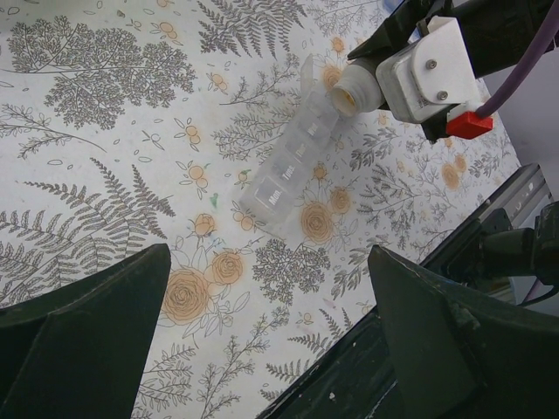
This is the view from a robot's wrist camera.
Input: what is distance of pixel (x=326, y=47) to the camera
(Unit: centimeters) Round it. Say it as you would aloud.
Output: forty centimetres
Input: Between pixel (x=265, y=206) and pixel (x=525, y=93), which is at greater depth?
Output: pixel (x=525, y=93)
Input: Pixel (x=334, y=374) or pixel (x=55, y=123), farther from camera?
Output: pixel (x=334, y=374)
